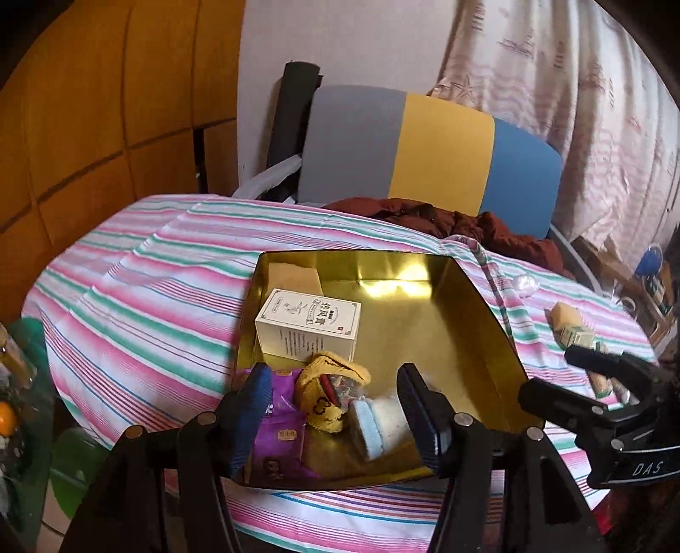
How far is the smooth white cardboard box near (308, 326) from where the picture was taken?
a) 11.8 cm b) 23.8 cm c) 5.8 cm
b
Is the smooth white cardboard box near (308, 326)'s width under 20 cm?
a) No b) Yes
b
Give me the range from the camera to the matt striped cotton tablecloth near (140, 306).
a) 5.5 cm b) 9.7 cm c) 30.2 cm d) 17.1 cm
c
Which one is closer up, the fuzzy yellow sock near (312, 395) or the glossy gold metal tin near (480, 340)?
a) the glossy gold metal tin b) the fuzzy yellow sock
b
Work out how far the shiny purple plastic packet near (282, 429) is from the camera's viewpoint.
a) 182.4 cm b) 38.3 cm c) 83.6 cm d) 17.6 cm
d
